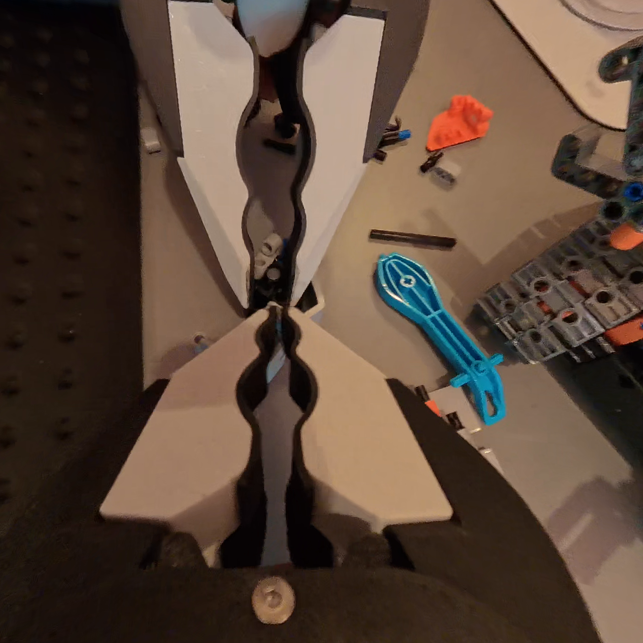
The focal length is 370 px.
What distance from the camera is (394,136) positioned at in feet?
0.78

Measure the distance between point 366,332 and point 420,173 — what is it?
0.361ft

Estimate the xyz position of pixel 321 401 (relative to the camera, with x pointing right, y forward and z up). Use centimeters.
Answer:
(-0.1, 8.7, -1.9)

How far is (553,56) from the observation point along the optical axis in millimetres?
282

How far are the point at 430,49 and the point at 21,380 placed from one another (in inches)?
12.71

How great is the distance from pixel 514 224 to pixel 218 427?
21.6 centimetres

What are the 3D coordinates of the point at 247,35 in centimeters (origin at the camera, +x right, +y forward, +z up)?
(-2.8, 13.8, 10.2)

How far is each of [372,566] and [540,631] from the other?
23mm

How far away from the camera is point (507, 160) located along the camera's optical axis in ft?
0.81

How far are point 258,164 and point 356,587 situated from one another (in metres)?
0.23

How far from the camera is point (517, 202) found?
0.778 feet

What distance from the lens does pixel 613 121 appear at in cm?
26.5

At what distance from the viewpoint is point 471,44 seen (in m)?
0.28

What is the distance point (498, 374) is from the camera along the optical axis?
0.584ft

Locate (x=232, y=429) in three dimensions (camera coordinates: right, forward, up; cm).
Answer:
(-2.0, 7.7, -2.4)

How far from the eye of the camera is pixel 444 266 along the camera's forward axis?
8.47 inches

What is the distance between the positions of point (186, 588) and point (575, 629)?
0.05m

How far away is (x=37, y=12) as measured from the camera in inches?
8.89
